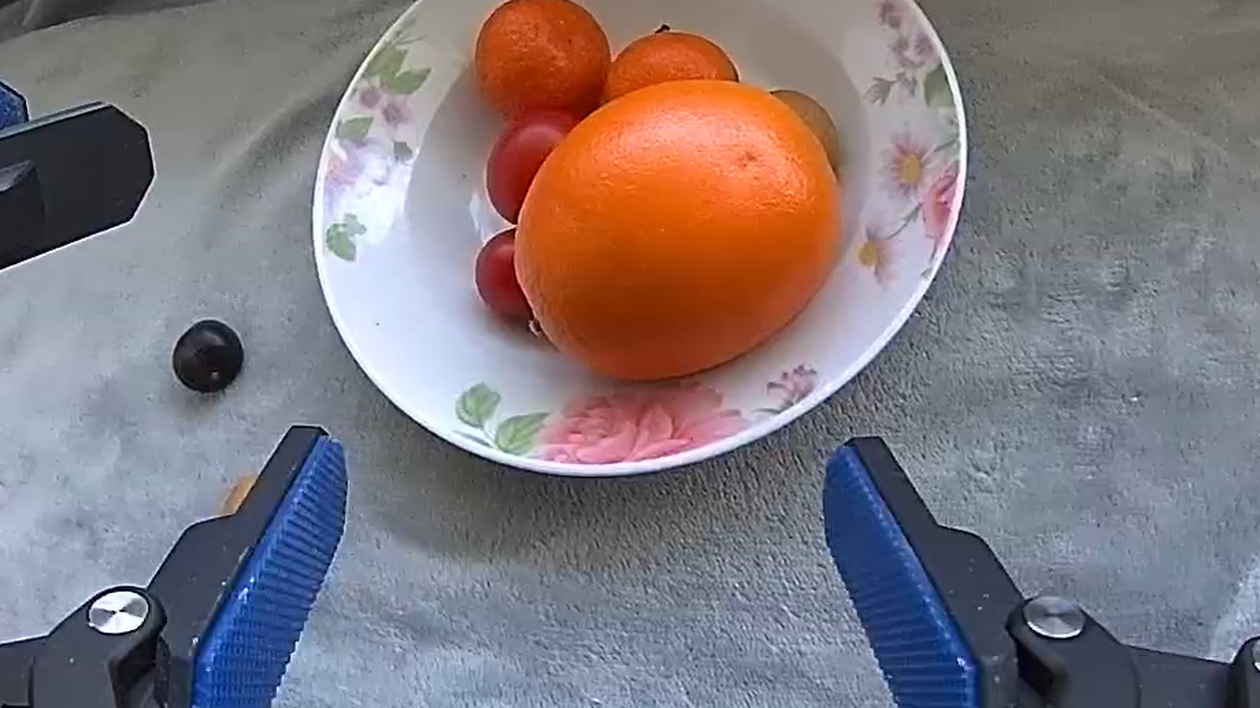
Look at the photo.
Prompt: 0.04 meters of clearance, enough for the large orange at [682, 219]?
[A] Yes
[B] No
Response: [B] No

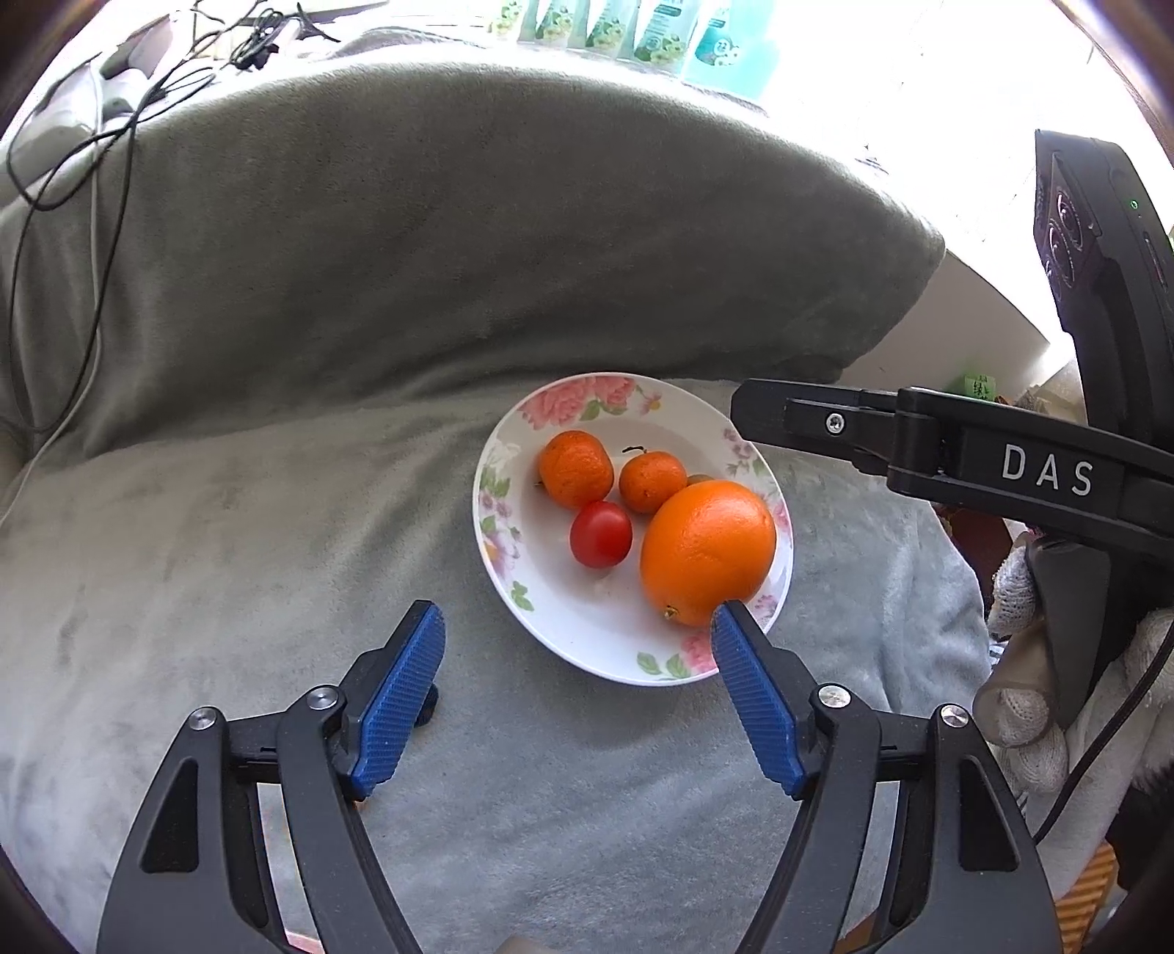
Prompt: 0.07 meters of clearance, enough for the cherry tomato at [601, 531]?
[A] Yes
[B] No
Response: [A] Yes

